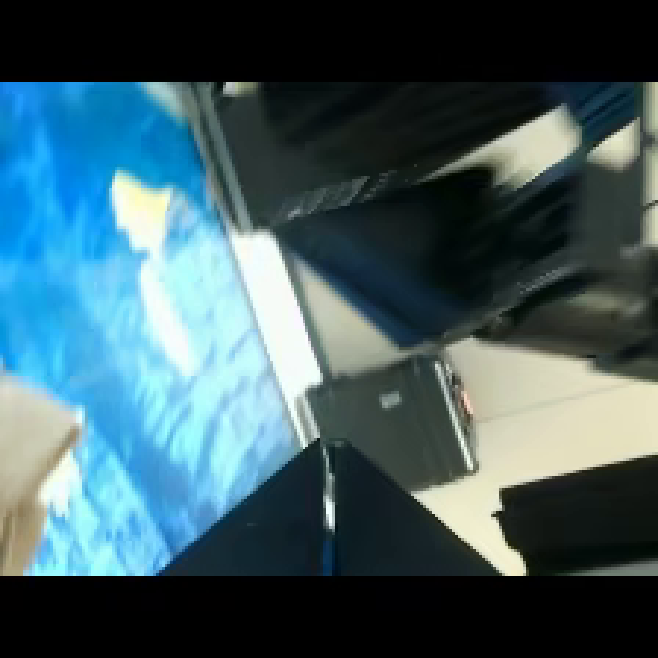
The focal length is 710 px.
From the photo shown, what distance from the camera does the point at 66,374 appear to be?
49.3cm

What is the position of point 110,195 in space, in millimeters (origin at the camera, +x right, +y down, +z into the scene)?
(-169, -126, 608)

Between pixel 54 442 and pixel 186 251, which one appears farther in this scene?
pixel 186 251

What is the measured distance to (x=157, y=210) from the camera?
673 millimetres

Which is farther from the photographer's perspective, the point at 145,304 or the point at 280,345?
the point at 280,345

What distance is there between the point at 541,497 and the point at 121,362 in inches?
33.92

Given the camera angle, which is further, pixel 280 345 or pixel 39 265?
pixel 280 345

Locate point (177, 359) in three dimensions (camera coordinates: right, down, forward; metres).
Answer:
(-0.114, 0.017, 0.627)

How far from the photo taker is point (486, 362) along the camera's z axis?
2.738 meters

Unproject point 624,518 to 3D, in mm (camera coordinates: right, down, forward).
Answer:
(509, 285, 1130)

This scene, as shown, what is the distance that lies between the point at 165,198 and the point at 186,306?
0.114 m

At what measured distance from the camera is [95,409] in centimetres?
51.1

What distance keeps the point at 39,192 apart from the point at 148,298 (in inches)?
5.13

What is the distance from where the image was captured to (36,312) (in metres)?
0.486

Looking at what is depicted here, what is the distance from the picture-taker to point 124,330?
22.44 inches

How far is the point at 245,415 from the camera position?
0.708 m

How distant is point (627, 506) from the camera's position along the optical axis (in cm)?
112.5

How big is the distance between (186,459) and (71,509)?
14.1 centimetres

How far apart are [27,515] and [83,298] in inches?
6.93

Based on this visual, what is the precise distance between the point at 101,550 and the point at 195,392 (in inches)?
7.57

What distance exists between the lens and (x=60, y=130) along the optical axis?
57.2 centimetres
